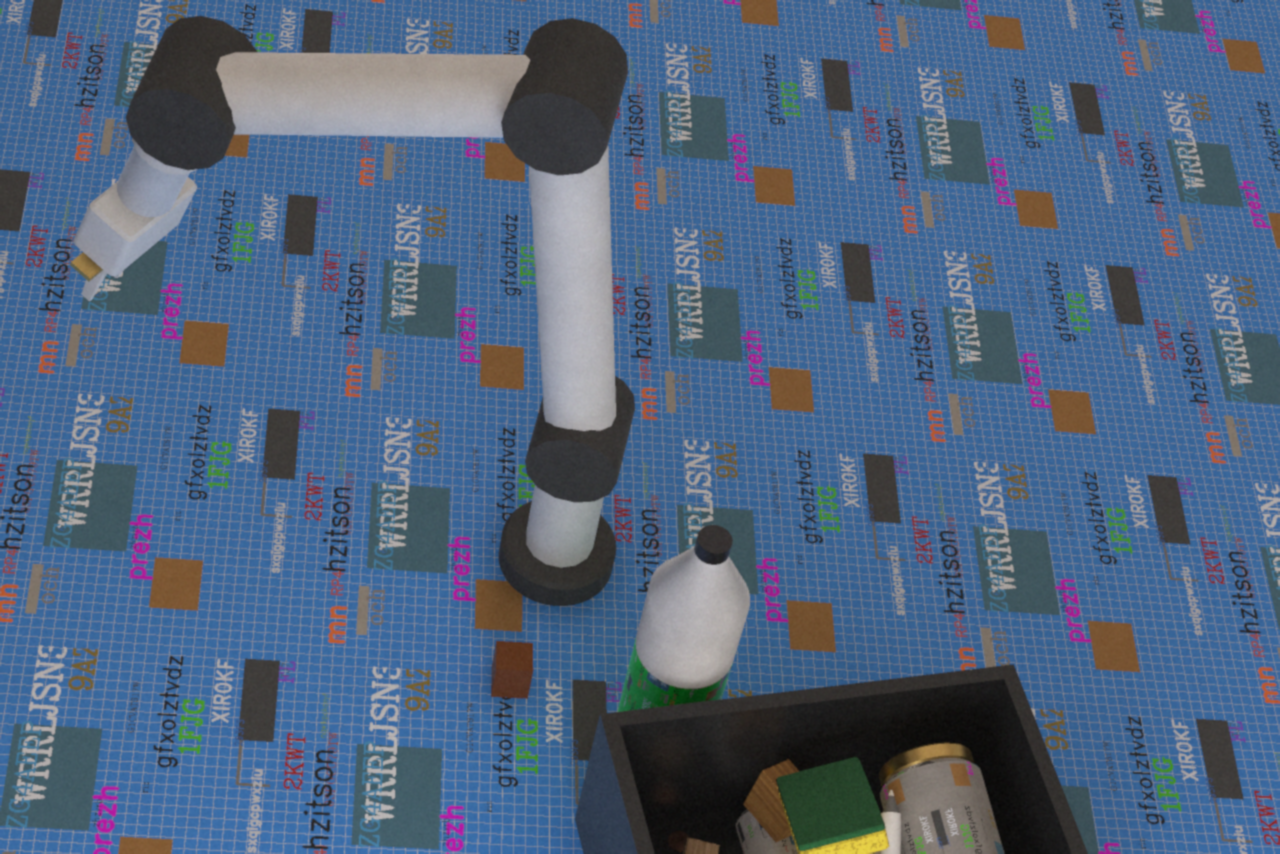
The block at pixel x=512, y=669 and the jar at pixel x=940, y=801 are 0.42 m apart.
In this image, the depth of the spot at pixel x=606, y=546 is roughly 2.43 m.
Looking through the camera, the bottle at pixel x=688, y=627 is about 2.13 m away.
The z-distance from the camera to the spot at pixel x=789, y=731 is 2.21 m.
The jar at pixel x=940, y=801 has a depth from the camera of 2.13 m.
